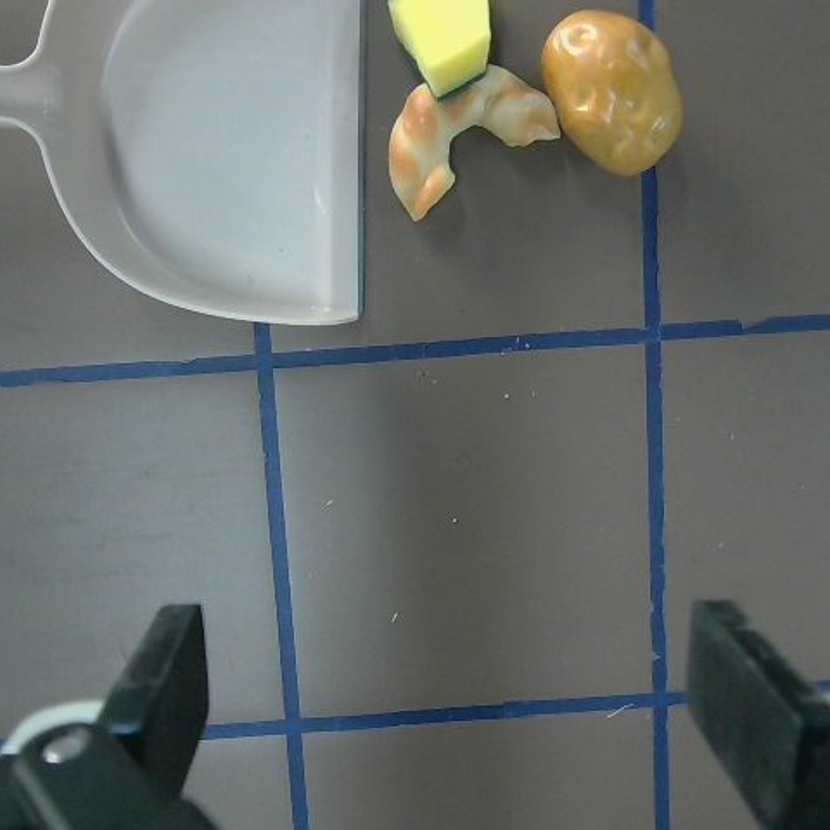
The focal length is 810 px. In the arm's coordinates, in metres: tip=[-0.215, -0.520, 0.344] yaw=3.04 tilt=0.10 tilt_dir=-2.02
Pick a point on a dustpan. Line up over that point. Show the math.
Dustpan: pixel (229, 165)
Spot straight below the gripper: (402, 413)
Gap right in the image ≈ -0.100 m
Gap up in the image ≈ 0.151 m
Image right, in the arm's axes = (cos(yaw), sin(yaw)) = (cos(3.04), sin(3.04)) = (-0.995, 0.101)
Image up, in the arm's axes = (-sin(yaw), cos(yaw)) = (-0.101, -0.995)
Move = gap right × image right + gap up × image up = -0.100 × (-0.995, 0.101) + 0.151 × (-0.101, -0.995) = (0.084, -0.160) m
Target = tip + move = (-0.215, -0.520) + (0.084, -0.160) = (-0.131, -0.680) m
Distance to move = √(0.084² + (-0.160)²) = 0.181 m
Already lined up (within 0.02 m)? 0.181 ≥ 0.02, so no
